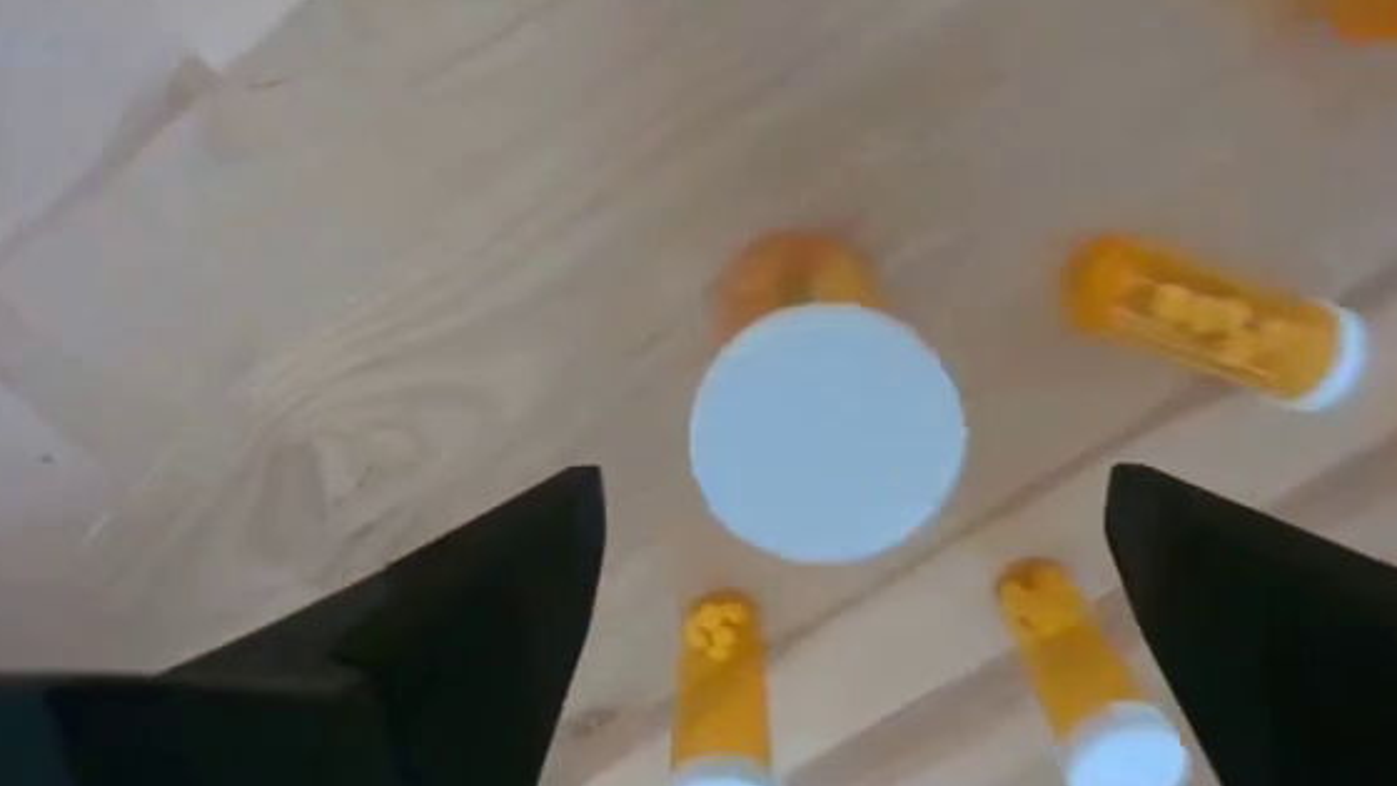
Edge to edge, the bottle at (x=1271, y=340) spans 0.023 m.
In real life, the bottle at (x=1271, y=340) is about 0.067 m long.
